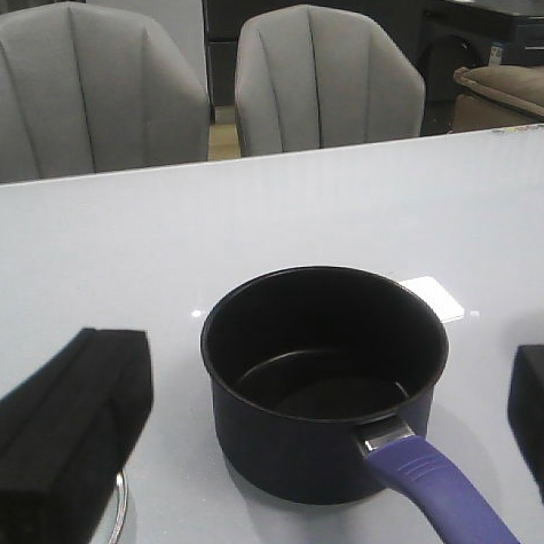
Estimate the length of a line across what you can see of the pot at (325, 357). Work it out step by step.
Physical size ≈ 14.3 cm
Edge pixels: (231, 463), (432, 394)
Size in the image = √((432 − 231)² + (463 − 394)²) = 213 px
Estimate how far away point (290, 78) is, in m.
1.270
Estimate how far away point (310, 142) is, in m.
1.342
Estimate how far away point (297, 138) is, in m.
1.314
